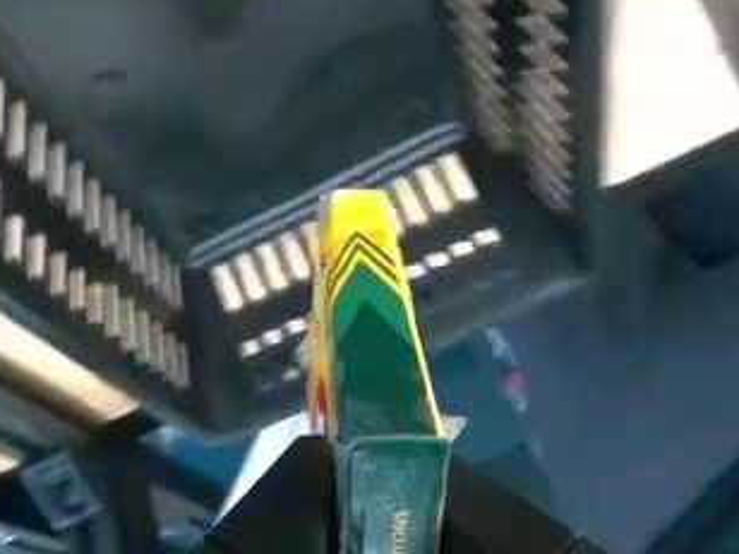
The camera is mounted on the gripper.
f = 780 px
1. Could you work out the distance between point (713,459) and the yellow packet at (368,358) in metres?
approximately 0.577 m
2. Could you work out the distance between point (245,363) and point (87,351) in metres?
approximately 0.052 m
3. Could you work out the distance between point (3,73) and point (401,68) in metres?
approximately 0.092 m
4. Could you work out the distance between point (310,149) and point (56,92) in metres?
approximately 0.066 m
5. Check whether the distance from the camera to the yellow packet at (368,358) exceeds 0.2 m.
no
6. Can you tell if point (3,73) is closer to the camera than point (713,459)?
yes
